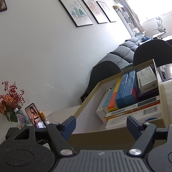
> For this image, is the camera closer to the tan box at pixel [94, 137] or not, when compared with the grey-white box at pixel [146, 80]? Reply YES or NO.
YES
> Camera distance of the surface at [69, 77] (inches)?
50.7 inches
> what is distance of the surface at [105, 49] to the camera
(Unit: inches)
78.1 inches
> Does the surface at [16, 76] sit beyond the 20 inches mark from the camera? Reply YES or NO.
YES
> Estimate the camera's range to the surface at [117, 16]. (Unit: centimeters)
308.0 centimeters
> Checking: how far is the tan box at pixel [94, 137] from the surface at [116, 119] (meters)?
0.073 meters
